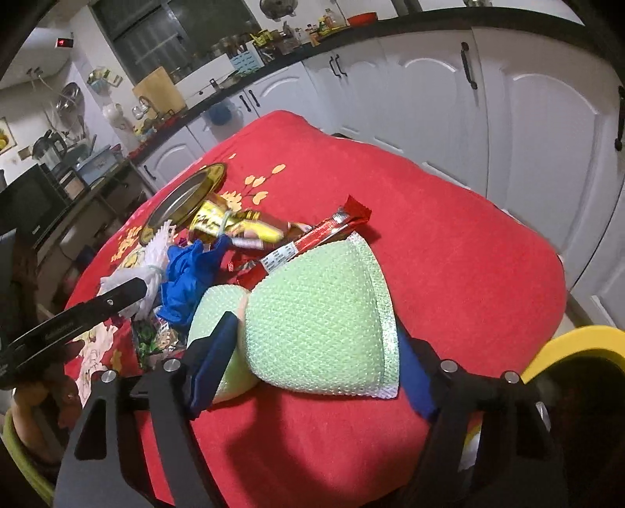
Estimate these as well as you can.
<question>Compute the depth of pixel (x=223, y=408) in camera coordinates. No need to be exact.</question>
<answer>0.12 m.</answer>
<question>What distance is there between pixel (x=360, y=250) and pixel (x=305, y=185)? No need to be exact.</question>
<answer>0.12 m.</answer>
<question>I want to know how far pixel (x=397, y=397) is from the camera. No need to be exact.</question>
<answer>0.09 m.</answer>
